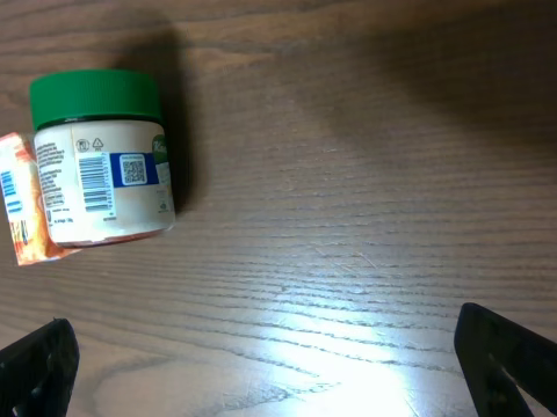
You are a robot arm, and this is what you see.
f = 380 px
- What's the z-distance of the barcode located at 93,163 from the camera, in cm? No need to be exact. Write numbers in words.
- eighteen centimetres
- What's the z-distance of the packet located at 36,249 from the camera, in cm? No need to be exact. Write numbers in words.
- twenty-one centimetres
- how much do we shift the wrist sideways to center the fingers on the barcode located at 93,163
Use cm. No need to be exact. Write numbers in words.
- eight centimetres to the left
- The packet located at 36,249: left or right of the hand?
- left
